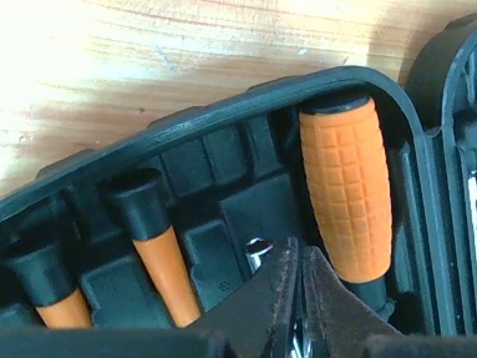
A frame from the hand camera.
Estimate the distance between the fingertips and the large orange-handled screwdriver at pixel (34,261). around 7.1 centimetres
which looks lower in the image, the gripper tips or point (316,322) point (316,322)
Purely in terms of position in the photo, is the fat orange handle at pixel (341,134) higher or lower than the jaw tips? higher
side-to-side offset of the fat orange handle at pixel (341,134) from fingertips 1.3 centimetres right
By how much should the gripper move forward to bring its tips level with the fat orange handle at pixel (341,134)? around 2.0 centimetres
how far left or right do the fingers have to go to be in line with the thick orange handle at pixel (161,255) 3.6 centimetres left
